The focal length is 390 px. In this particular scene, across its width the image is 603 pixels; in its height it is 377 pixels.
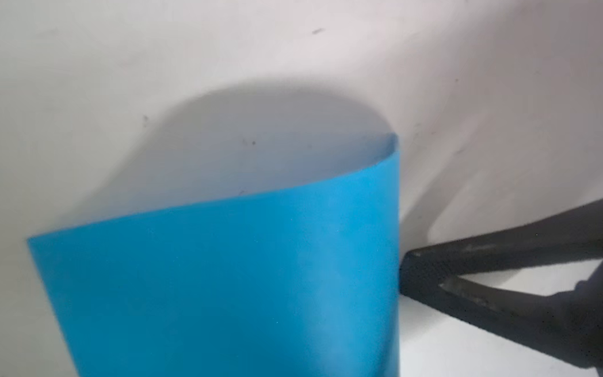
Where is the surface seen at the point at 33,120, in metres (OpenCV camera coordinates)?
(-0.045, -0.011, 0.061)

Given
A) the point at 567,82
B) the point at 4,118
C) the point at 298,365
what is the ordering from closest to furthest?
the point at 4,118 → the point at 298,365 → the point at 567,82

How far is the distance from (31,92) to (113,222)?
24 millimetres

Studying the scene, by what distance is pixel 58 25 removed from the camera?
0.062m

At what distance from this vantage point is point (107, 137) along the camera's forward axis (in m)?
0.068

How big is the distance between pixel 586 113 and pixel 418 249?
0.085 metres

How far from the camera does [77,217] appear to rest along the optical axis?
67mm

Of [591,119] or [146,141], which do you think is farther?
[591,119]

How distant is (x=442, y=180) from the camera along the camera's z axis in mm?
120

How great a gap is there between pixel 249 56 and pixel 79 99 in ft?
0.110

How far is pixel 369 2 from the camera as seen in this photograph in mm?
95

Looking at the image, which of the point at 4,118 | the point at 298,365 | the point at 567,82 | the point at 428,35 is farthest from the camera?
the point at 567,82

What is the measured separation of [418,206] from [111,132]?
8.4cm

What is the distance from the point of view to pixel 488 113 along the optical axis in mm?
126

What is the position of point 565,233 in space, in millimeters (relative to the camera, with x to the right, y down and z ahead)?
(72, 13, 117)

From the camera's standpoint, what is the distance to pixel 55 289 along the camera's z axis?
0.064 m

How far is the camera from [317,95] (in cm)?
9.1

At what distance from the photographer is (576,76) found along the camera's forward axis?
148 mm

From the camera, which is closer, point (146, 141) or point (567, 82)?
point (146, 141)

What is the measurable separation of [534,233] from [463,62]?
49 mm

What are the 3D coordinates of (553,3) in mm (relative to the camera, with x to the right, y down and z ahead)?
(73, -50, 132)

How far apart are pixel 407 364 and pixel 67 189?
11.9cm

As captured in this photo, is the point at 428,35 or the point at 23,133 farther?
the point at 428,35
